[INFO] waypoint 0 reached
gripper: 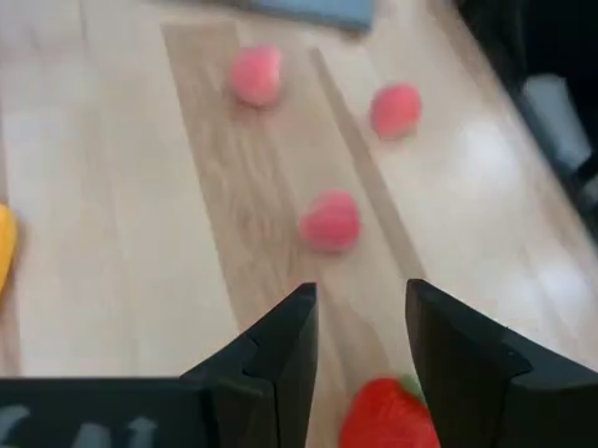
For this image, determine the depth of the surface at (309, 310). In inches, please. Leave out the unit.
3.4
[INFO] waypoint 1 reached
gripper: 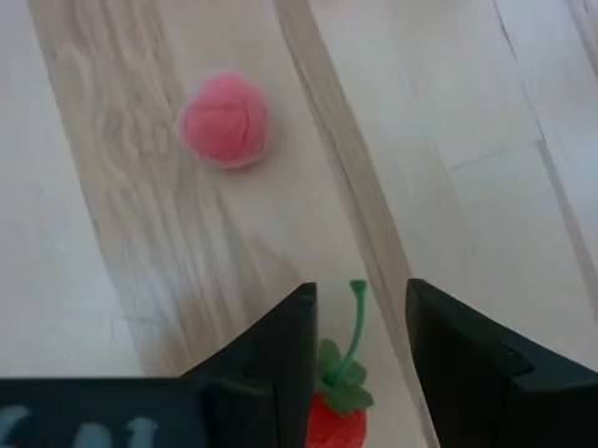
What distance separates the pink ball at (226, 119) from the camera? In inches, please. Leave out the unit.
5.2
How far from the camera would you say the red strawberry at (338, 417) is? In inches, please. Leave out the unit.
5.3
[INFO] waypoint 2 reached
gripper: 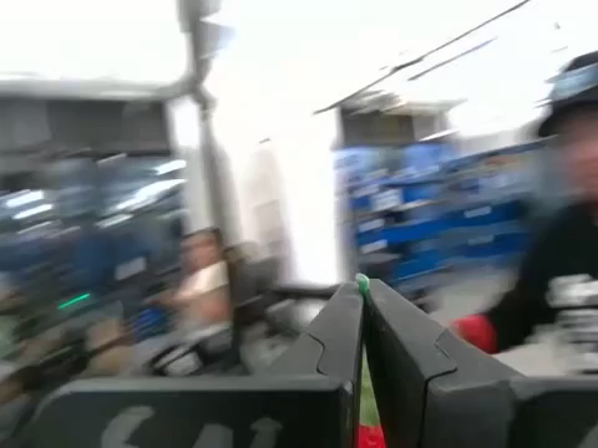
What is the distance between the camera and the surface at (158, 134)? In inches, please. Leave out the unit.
154.2
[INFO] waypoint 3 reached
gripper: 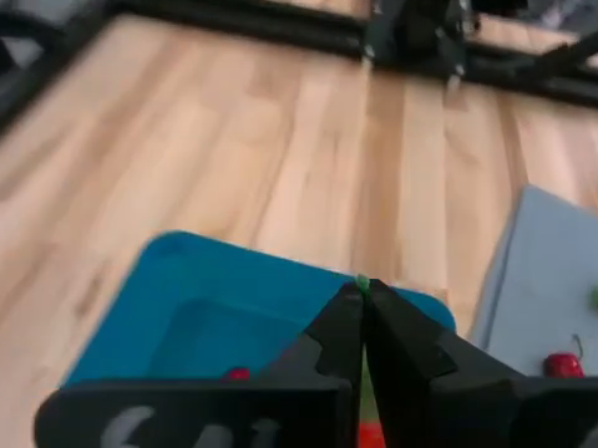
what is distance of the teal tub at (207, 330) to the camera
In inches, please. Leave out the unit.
11.0
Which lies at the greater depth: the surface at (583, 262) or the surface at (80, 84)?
surface at (80, 84)
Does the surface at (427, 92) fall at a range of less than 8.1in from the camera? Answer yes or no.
No
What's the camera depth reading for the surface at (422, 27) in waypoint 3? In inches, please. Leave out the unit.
17.7
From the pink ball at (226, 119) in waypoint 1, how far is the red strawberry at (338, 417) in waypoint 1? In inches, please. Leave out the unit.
4.2
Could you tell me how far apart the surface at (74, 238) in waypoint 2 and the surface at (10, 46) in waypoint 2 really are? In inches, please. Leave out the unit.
64.5
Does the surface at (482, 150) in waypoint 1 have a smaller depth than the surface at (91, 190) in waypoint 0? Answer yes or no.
Yes
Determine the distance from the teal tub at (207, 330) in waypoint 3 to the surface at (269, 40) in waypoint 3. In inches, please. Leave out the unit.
14.6
